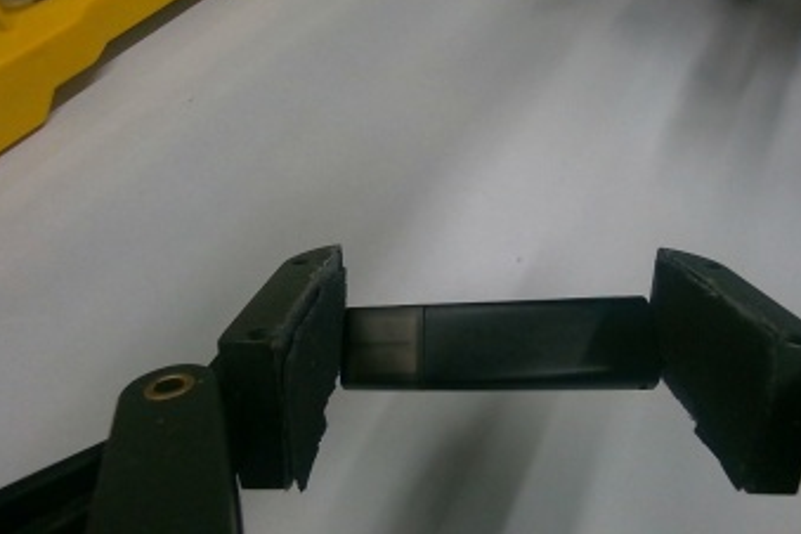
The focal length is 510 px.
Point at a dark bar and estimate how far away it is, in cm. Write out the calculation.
Position in the image: (497, 343)
Edges: (343, 342), (655, 342)
Size in pixels = 655 - 343 = 312 px
Real size ≈ 5.5 cm
Depth = focal length · real size / size in pixels = 510 · 5.5 / 312 = 9.0 cm
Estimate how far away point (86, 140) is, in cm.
16.5
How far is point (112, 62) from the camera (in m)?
0.184
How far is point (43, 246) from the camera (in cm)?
14.4
